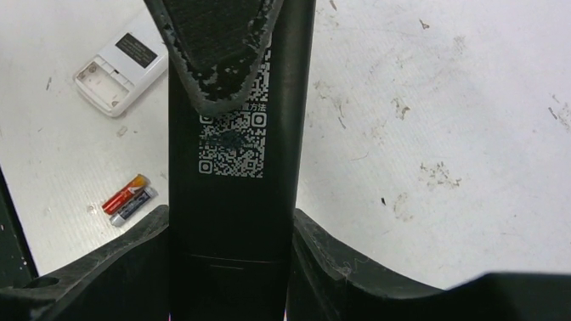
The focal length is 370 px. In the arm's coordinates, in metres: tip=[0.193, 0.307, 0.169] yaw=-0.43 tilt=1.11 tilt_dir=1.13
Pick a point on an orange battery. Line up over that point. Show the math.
Orange battery: pixel (133, 188)
Going straight down, the gripper lands at: (227, 216)
Gap right in the image ≈ -0.078 m
Gap up in the image ≈ 0.042 m
Image right, in the arm's axes = (cos(yaw), sin(yaw)) = (cos(-0.43), sin(-0.43)) = (0.909, -0.417)
Image up, in the arm's axes = (-sin(yaw), cos(yaw)) = (0.417, 0.909)
Move = gap right × image right + gap up × image up = -0.078 × (0.909, -0.417) + 0.042 × (0.417, 0.909) = (-0.053, 0.071) m
New position = tip + move = (0.193, 0.307) + (-0.053, 0.071) = (0.140, 0.378) m
Length of the move = √((-0.053)² + 0.071²) = 0.089 m
Lined up to begin with (within 0.02 m)? 0.089 ≥ 0.02, so no
